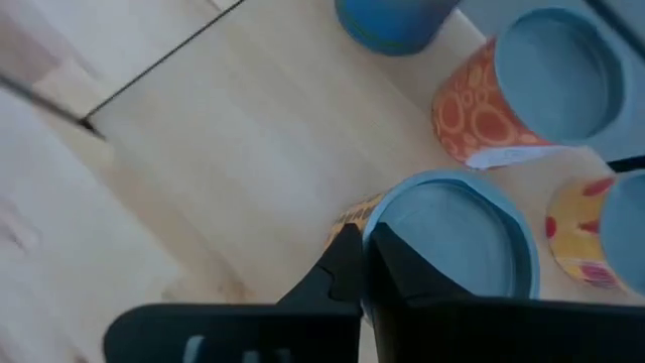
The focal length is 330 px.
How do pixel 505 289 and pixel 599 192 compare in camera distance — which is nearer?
pixel 505 289

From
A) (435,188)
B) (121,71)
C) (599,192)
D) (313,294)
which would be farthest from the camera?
(121,71)

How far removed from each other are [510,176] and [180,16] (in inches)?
9.16

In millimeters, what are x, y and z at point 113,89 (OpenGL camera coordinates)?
(-135, 60, -207)

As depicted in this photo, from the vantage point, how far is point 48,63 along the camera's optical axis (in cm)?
20.5

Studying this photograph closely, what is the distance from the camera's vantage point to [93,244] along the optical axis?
19.1cm

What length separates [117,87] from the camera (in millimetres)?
208

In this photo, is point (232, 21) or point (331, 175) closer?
point (331, 175)

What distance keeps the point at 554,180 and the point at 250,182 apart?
0.561 feet

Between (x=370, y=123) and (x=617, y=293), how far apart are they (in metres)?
0.168

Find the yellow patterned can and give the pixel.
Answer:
(388, 217)

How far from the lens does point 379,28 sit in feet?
0.582

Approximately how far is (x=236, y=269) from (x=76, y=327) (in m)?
0.093

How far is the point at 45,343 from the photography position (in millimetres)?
181

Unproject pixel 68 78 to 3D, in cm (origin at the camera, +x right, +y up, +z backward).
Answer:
(-16.2, 6.7, -20.5)

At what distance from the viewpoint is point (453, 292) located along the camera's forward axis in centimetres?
6.3

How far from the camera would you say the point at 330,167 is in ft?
0.562

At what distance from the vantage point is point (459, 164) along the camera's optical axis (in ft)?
0.604
